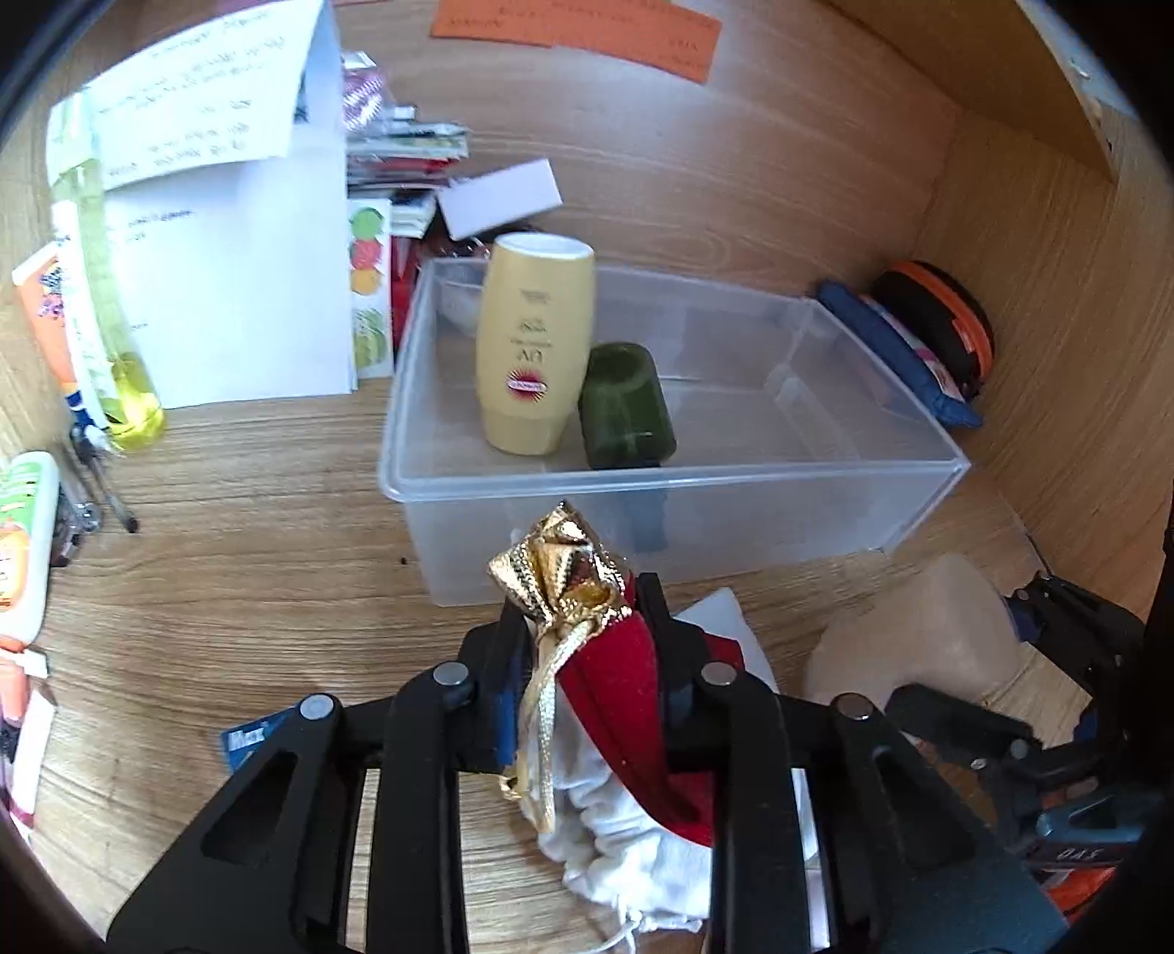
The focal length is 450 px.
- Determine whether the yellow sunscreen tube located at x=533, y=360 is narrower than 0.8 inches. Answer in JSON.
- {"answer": false}
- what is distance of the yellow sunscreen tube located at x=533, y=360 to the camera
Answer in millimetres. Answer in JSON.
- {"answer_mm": 179}
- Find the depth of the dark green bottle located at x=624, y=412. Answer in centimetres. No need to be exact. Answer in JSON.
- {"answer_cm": 21}
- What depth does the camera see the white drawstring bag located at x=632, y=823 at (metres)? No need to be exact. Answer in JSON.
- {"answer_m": 0.10}
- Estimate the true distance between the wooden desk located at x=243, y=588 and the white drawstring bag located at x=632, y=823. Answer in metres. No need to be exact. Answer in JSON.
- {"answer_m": 0.17}
